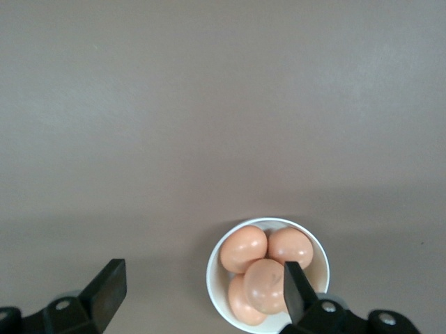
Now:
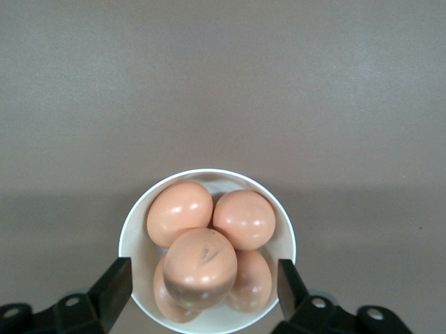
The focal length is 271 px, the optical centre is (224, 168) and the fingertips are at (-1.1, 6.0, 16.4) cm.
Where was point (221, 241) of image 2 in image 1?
[280, 268]
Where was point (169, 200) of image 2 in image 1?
[236, 240]
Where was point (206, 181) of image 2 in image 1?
[259, 222]
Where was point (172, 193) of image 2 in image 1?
[237, 235]
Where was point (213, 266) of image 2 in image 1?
[279, 286]
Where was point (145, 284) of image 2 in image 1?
[224, 299]
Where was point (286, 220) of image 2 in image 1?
[319, 248]
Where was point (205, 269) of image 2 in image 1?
[274, 288]
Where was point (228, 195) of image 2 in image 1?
[277, 232]
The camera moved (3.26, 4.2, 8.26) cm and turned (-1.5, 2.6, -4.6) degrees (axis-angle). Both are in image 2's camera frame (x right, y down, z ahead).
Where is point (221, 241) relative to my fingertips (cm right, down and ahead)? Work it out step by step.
Same point in image 1: (280, 268)
Lens distortion: small
With the camera's turn undone = (280, 268) rotated by (1.5, -2.6, 4.6) degrees = (259, 263)
Parallax in x = 259 - 221 = 38 px
Pixels from centre = 259 - 224 = 35 px
Depth = (focal length · move right - pixels from centre · move ahead) / parallax = (271 · 3.26 - 35 · 8.26) / 38 = (883.46 - 289.1) / 38 = 594.36 / 38 = 15.6 cm
Right of the camera = (x - centre x) · depth / focal length = (221 - 224) · 15.6 / 271 = -0.2 cm
Down from the camera = (y - centre y) · depth / focal length = (241 - 168) · 15.6 / 271 = 4.2 cm
From the fingertips = (right, down, depth) - fingertips = (-0.2, 4.2, 15.6) - (-1.1, 6.0, 16.4) = (0.9, -1.8, -0.8) cm
Between the fingers? maybe
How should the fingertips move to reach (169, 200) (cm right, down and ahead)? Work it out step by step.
Same point in image 1: (236, 240)
Lens distortion: small
With the camera's turn undone = (236, 240) rotated by (1.5, -2.6, 4.6) degrees = (218, 233)
Parallax in x = 218 - 169 = 49 px
Pixels from centre = 218 - 224 = -6 px
Depth = (focal length · move right - pixels from centre · move ahead) / parallax = (271 · 3.26 - (-6) · 8.26) / 49 = (883.46 - (-49.56)) / 49 = 933.02 / 49 = 19.0 cm
Right of the camera = (x - centre x) · depth / focal length = (169 - 224) · 19.0 / 271 = -3.9 cm
Down from the camera = (y - centre y) · depth / focal length = (200 - 168) · 19.0 / 271 = 2.2 cm
From the fingertips = (right, down, depth) - fingertips = (-3.9, 2.2, 19.0) - (-1.1, 6.0, 16.4) = (-2.8, -3.8, 2.6) cm
Between the fingers? no
